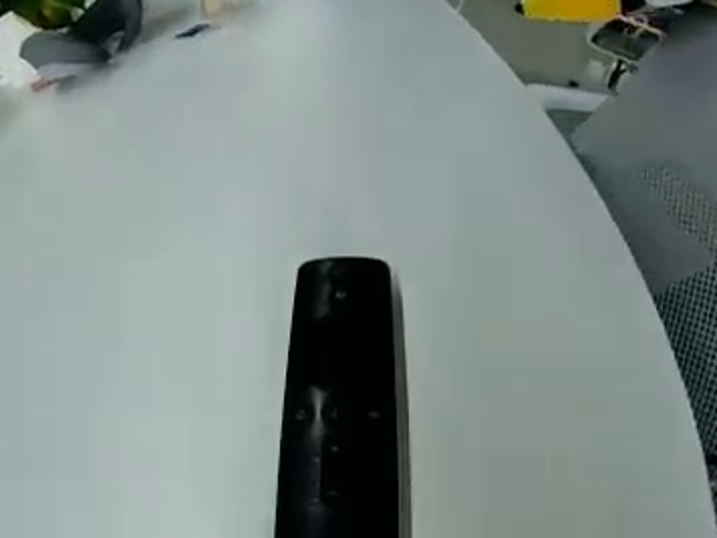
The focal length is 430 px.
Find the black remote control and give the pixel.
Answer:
(339, 458)

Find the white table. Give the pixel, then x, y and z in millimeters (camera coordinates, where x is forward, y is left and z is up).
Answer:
(81, 359), at (155, 121, -34)

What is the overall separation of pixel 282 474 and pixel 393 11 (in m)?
0.54

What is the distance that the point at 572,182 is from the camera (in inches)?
9.34

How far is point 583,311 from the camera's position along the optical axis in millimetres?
174

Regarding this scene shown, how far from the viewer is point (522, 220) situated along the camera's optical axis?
0.691 feet

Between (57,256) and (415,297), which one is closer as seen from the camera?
(415,297)

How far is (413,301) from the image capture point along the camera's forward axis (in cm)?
17.4

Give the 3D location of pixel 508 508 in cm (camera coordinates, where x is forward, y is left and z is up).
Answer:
(11.9, -5.2, -7.8)

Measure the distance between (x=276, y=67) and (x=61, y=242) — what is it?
0.752 ft

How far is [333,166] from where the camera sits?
0.23 m

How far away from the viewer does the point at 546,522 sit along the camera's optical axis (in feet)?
0.38

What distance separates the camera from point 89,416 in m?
0.14

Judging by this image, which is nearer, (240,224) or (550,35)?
(240,224)

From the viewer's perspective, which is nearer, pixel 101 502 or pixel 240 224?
pixel 101 502

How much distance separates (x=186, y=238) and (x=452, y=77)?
253mm

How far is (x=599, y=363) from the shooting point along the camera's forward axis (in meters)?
0.16

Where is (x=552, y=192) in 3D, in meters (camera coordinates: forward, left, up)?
(0.229, -0.112, 0.049)

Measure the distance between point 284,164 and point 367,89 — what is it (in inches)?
4.40
